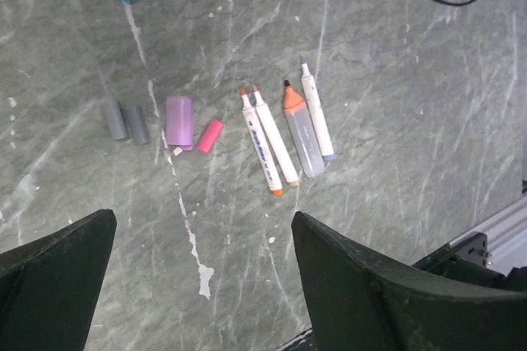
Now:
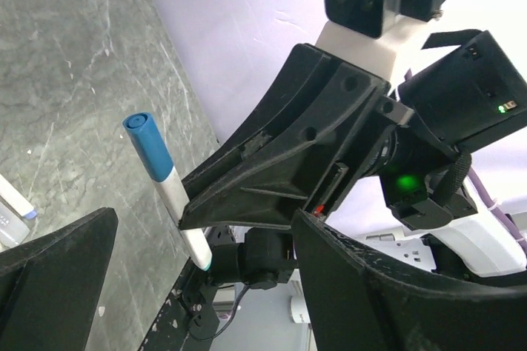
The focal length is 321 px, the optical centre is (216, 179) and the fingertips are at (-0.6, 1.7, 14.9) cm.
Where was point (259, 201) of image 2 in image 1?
out of view
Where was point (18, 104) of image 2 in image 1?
[353, 61]
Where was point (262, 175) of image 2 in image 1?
out of view
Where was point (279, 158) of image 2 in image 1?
out of view
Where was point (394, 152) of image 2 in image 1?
out of view
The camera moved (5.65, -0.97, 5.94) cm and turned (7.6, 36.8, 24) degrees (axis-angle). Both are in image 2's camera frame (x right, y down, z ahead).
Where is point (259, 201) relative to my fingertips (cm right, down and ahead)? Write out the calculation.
Match in image 1: out of view, so can't triangulate
Depth by eye ≈ 18.8 cm
Right of the camera = (x - centre x) × depth / focal length = (259 - 216) × 18.8 / 321 = 2.5 cm
Down from the camera = (y - centre y) × depth / focal length = (201 - 179) × 18.8 / 321 = 1.3 cm
Offset = (right, down, depth) - fingertips = (2.5, 1.3, 18.8) - (-0.6, 1.7, 14.9) = (3.1, -0.4, 3.9) cm
Between the fingers? no
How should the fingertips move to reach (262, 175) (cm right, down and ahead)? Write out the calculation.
Match in image 1: out of view, so can't triangulate
Depth by eye ≈ 17.7 cm
Right of the camera = (x - centre x) × depth / focal length = (262 - 216) × 17.7 / 321 = 2.5 cm
Down from the camera = (y - centre y) × depth / focal length = (175 - 179) × 17.7 / 321 = -0.2 cm
Offset = (right, down, depth) - fingertips = (2.5, -0.2, 17.7) - (-0.6, 1.7, 14.9) = (3.1, -1.9, 2.8) cm
Between the fingers? no
